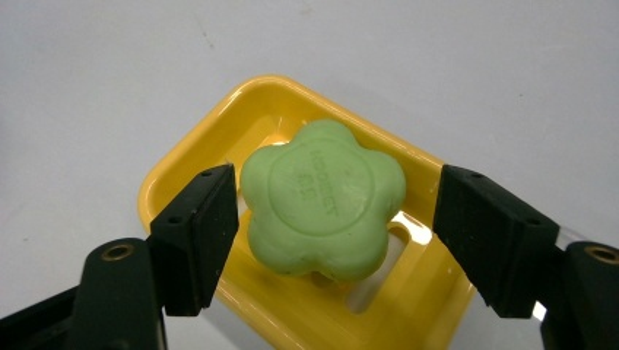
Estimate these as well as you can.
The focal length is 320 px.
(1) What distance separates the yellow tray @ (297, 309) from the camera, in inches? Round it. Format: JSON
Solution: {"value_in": 5}
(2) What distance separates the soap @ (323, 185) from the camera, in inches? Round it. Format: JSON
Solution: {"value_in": 4}
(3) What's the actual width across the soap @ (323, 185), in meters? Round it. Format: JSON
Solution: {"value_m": 0.06}
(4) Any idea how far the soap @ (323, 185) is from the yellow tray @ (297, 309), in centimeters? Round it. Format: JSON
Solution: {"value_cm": 5}
